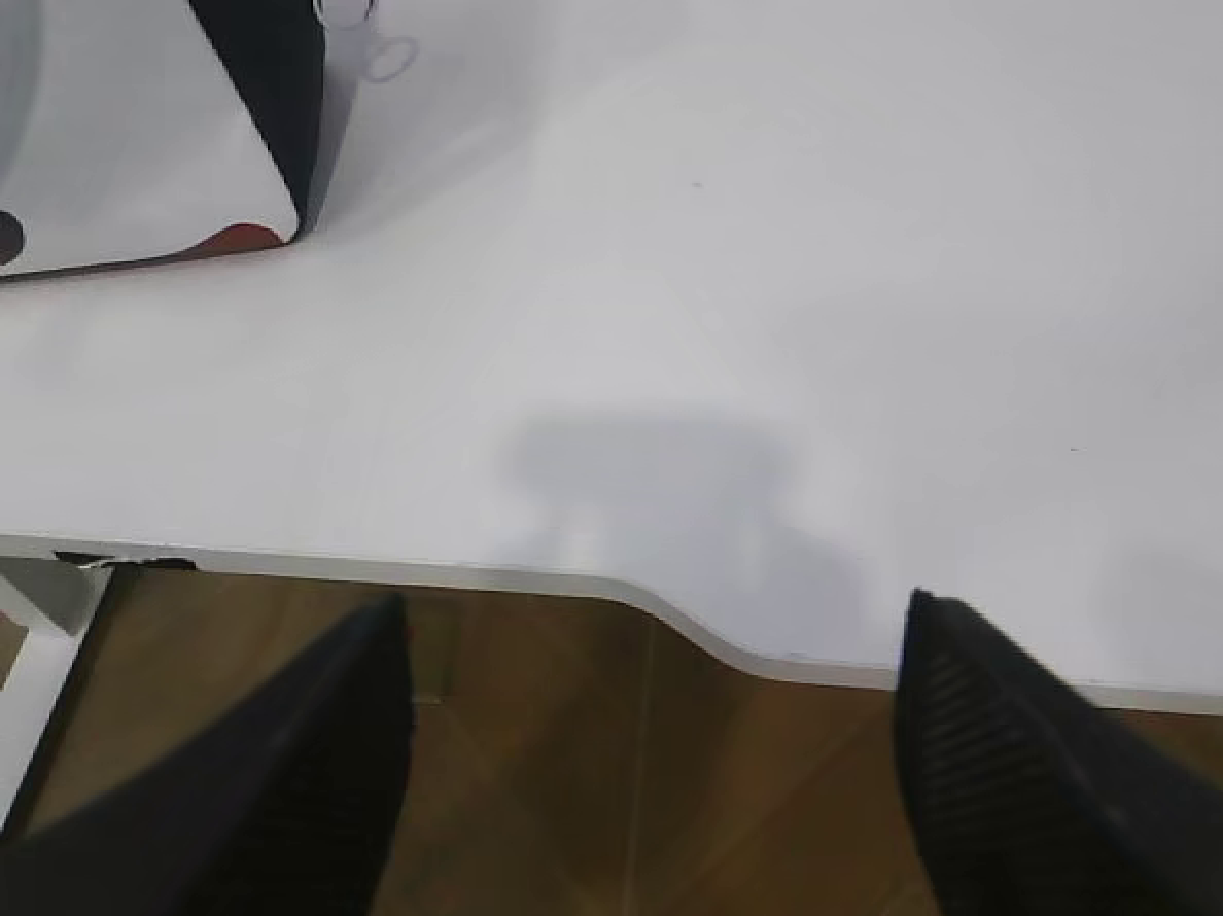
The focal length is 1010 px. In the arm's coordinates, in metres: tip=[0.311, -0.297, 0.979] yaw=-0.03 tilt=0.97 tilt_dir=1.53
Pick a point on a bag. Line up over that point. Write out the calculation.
Bag: at (161, 118)
Going straight down, the gripper lands at: (634, 901)
Offset right in the image ≈ -0.171 m
Offset up in the image ≈ 0.257 m
Image right, in the arm's axes = (cos(yaw), sin(yaw)) = (cos(-0.03), sin(-0.03)) = (1.000, -0.030)
Image up, in the arm's axes = (-sin(yaw), cos(yaw)) = (0.030, 1.000)
Move = offset right × image right + offset up × image up = -0.171 × (1.000, -0.030) + 0.257 × (0.030, 1.000) = (-0.163, 0.262) m
Target = tip + move = (0.311, -0.297) + (-0.163, 0.262) = (0.148, -0.035) m
Length of the move = √((-0.163)² + 0.262²) = 0.309 m
Lined up before moving (within 0.02 m)? 0.309 ≥ 0.02, so no
